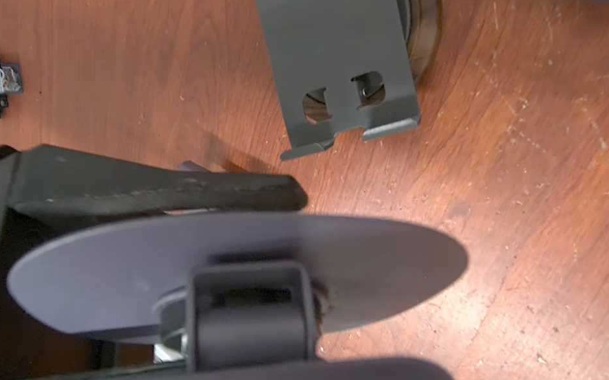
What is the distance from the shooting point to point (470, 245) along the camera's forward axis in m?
0.23

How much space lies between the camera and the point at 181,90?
30.6 cm

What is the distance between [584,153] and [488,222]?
0.155 ft

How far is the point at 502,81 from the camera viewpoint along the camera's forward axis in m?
0.21

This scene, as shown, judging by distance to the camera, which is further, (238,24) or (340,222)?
(238,24)

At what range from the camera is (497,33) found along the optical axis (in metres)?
0.21

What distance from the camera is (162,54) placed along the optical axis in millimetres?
308

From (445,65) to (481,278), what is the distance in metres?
0.10

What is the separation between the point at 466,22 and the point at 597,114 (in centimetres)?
6.5

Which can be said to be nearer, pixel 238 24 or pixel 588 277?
pixel 588 277

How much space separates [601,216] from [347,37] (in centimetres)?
13.3

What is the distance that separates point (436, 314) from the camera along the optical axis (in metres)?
0.24

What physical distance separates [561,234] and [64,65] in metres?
0.38

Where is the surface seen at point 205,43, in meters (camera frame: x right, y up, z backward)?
(-0.067, 0.090, -0.287)

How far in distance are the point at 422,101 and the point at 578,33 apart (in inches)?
2.57

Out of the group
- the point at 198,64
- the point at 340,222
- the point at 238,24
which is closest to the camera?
the point at 340,222

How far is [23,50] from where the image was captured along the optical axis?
395 millimetres

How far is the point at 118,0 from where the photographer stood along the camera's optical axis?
0.32 m

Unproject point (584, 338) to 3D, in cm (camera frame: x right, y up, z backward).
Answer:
(12.6, -6.4, -21.2)

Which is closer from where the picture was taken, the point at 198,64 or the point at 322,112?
the point at 322,112

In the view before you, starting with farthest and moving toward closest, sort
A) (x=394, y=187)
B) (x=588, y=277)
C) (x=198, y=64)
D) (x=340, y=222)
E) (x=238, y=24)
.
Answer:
(x=198, y=64) → (x=238, y=24) → (x=394, y=187) → (x=588, y=277) → (x=340, y=222)

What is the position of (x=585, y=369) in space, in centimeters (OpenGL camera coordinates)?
(12.9, -7.9, -21.3)

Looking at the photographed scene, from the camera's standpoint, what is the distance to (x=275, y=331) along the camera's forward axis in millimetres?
74
